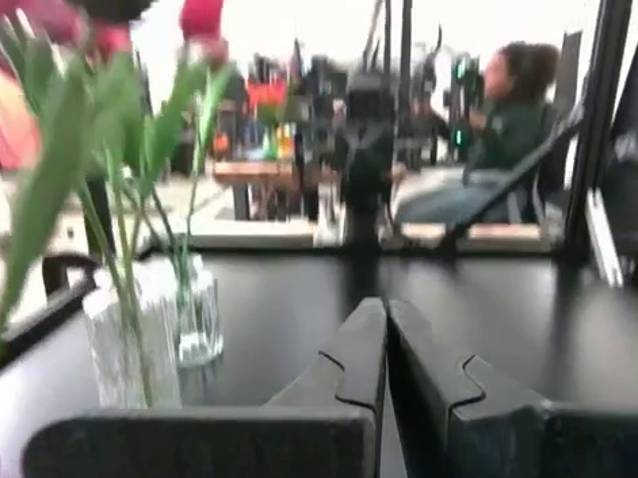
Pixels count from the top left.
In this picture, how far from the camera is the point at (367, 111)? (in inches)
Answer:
21.8
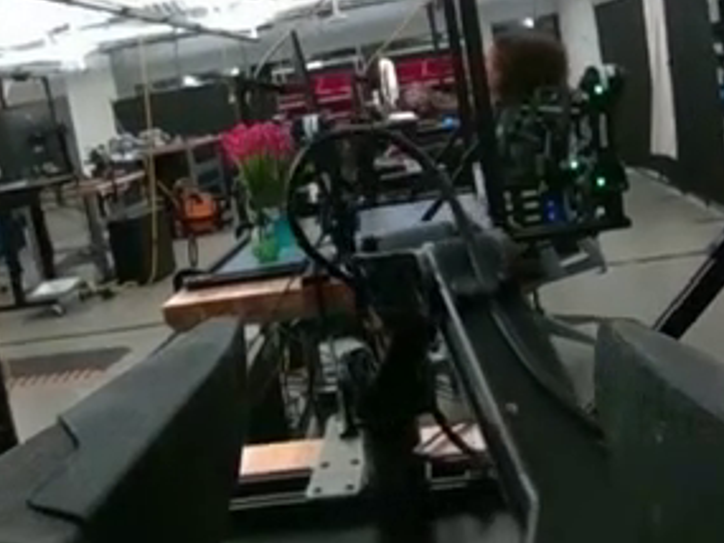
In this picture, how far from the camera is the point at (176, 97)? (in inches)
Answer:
215.5
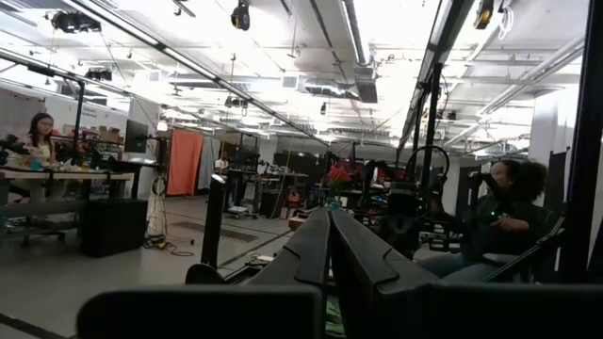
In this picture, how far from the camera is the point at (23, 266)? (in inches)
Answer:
103.8
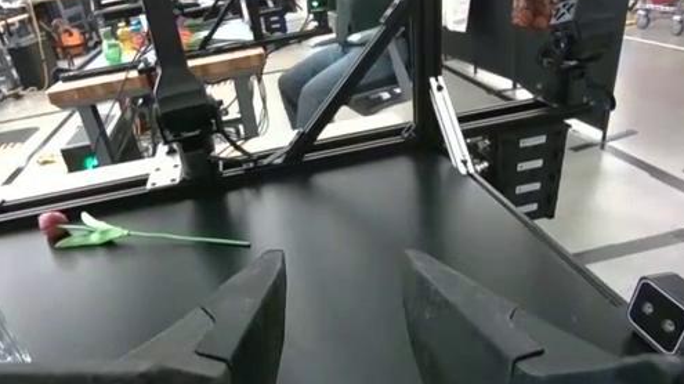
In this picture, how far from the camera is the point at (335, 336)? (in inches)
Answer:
15.7
